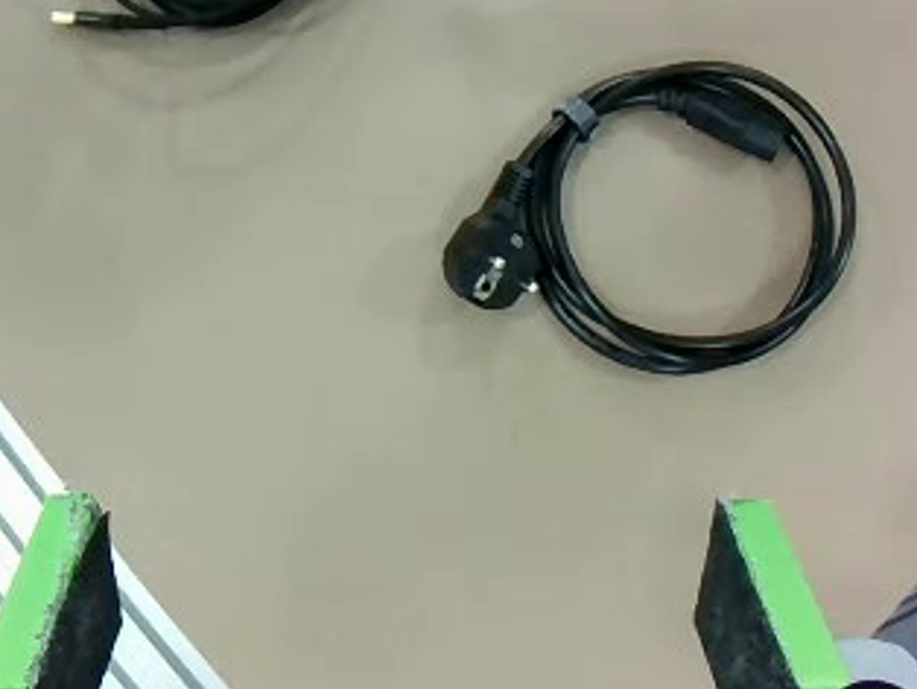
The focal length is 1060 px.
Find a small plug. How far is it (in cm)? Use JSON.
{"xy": [492, 258], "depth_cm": 43.5}
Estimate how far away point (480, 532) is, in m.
0.441
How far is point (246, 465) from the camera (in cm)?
45.1
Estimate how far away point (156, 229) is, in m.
0.479
